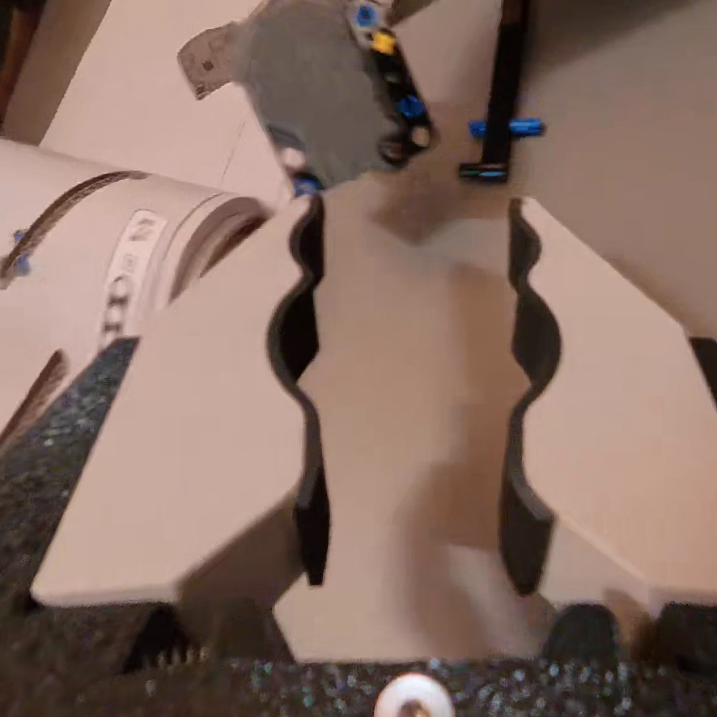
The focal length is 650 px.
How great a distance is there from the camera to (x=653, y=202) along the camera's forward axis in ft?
0.606

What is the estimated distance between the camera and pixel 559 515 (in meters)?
0.071

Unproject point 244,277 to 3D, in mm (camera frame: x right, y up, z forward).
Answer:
(-18, 14, 108)

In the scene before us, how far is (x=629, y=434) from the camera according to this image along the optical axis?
7.8 cm

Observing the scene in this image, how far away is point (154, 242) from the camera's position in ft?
0.629

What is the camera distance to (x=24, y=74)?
29.9 centimetres

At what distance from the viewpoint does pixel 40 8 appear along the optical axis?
0.305m

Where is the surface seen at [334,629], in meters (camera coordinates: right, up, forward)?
(-0.005, -0.072, 0.191)

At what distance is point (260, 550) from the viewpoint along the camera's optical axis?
7.2 cm

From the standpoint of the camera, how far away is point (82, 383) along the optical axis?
9.1 cm

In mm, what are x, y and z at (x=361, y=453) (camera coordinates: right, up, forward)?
(2, -26, 200)

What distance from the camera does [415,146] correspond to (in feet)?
0.530
